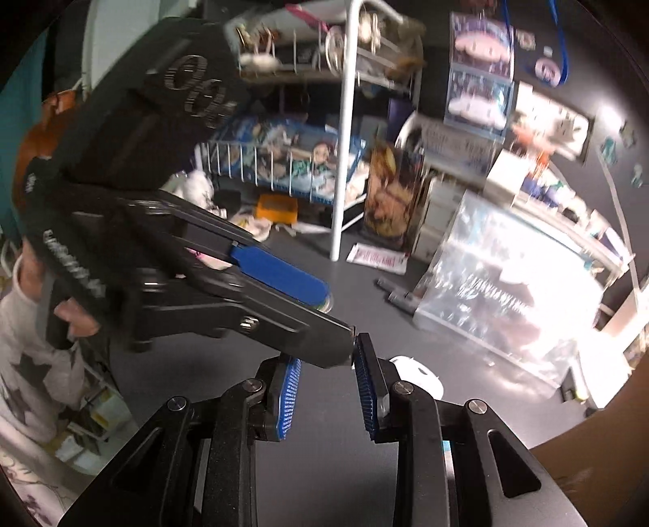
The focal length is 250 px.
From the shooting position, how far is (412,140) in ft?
0.98

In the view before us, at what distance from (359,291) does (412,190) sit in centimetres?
15.8

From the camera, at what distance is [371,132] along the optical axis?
0.44 meters

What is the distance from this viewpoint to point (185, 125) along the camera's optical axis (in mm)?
92

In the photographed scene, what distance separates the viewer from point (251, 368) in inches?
8.64

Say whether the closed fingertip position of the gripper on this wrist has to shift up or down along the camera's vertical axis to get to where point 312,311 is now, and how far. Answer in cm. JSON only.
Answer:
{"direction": "up", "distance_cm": 2.5}

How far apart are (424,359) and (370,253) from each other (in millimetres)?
174

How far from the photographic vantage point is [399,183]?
0.32 m

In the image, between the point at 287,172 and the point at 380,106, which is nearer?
the point at 287,172

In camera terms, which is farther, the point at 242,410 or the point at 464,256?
the point at 464,256

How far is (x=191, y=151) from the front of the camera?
4.47 inches

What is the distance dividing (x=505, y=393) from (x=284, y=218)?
402 millimetres

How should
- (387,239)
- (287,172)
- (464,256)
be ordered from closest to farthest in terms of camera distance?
1. (464,256)
2. (287,172)
3. (387,239)

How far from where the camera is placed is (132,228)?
0.07 meters

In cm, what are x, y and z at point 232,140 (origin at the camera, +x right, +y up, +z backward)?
(-16.9, 25.1, -39.1)

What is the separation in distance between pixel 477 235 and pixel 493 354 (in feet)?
0.44

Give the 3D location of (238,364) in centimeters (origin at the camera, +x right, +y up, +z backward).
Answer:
(-8.2, -8.5, -22.2)

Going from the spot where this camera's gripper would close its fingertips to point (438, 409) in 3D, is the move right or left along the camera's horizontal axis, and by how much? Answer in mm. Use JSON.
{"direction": "right", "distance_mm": 37}

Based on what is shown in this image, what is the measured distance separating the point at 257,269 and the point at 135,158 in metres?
0.09

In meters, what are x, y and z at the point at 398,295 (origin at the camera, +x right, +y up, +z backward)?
(0.088, -0.024, -0.290)

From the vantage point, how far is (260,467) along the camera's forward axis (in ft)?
0.49

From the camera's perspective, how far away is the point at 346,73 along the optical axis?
7.42 inches

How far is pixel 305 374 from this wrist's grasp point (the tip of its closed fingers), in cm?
10.6

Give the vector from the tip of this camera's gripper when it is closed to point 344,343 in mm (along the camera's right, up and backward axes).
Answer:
(6, 12, 40)

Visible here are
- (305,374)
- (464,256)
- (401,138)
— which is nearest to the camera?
(305,374)

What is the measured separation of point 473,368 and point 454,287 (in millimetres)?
93

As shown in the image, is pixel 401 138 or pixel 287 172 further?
pixel 287 172
